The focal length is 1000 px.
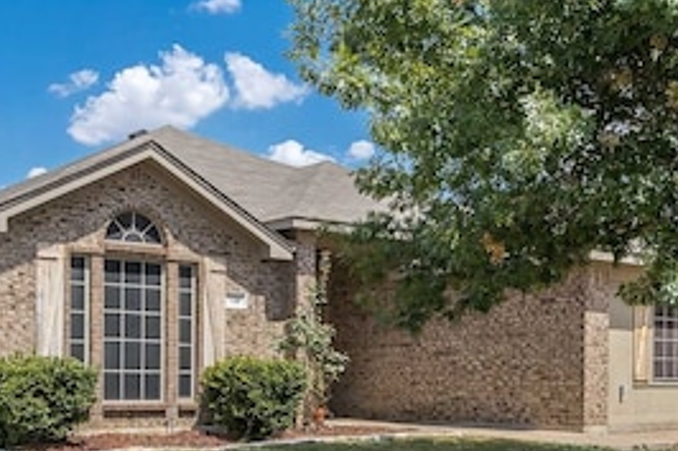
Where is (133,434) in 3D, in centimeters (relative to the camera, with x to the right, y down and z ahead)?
(-295, 300, 1410)

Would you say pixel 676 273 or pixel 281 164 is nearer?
pixel 676 273

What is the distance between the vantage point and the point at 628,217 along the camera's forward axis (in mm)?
8550

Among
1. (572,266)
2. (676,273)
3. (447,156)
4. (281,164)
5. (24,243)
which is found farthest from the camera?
(281,164)

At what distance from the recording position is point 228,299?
15.6 meters

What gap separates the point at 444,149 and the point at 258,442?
7.19m

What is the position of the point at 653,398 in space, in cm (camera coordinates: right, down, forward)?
(553, 307, 1778)

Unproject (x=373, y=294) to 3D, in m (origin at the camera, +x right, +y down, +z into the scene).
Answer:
(0.40, 0.82, 11.83)

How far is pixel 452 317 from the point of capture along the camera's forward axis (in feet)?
35.5

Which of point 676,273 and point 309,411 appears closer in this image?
point 676,273

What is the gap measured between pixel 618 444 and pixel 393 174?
6.90 meters

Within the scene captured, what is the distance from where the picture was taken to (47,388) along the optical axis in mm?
12420

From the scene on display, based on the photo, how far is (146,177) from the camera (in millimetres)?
14844

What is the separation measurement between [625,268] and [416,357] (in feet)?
13.2

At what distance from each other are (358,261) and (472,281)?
56.4 inches

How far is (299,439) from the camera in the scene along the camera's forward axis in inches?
562

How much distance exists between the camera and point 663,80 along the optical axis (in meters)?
8.64

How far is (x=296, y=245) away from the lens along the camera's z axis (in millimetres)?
16631

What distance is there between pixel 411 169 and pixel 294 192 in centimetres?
1011

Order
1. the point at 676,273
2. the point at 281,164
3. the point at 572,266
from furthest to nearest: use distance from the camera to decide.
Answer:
the point at 281,164 → the point at 572,266 → the point at 676,273

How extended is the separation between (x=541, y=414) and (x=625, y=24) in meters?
10.5

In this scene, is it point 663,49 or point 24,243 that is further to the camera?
point 24,243

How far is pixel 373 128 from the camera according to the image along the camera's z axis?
8.53m
